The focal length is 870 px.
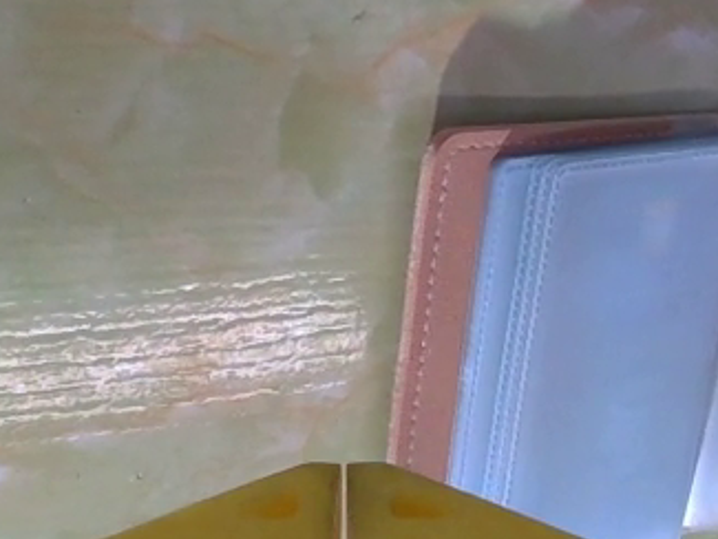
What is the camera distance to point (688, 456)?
0.635 feet

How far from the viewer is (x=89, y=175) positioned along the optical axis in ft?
0.390

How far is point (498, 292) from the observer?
0.154m

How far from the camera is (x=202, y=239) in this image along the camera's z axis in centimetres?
13.1

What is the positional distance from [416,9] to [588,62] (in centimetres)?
4.0

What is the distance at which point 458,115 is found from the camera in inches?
5.79

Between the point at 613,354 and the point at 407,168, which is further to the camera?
the point at 613,354

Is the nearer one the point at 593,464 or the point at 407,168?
the point at 407,168

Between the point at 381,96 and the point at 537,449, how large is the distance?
77 mm

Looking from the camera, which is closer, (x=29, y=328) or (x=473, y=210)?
(x=29, y=328)

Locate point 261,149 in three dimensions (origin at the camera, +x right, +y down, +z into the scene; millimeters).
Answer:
(-15, -18, 131)

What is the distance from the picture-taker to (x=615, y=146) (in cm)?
15.9

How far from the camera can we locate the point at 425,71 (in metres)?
0.140

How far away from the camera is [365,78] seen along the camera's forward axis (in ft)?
0.443

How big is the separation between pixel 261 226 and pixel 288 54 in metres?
0.027

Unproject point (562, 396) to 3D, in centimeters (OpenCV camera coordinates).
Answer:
(3.8, 2.4, 16.8)

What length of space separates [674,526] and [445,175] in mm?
108

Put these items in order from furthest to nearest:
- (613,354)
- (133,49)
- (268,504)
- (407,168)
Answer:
(613,354) > (407,168) > (133,49) > (268,504)

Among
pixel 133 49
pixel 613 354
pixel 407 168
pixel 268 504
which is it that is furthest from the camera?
pixel 613 354

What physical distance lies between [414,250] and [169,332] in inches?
1.68

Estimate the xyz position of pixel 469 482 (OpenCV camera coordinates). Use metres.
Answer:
(0.021, 0.040, 0.168)

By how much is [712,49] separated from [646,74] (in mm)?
19

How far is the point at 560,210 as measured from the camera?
15.0cm
